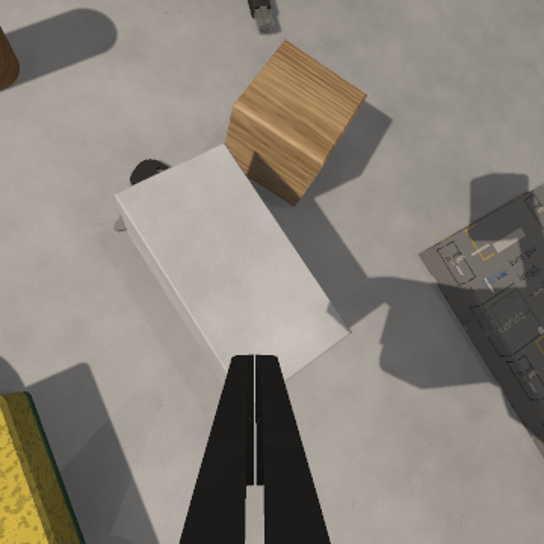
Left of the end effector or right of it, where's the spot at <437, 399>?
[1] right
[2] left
1
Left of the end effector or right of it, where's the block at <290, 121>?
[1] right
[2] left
1
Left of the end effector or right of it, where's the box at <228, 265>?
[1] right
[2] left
2
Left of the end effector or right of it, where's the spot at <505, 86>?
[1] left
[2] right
2
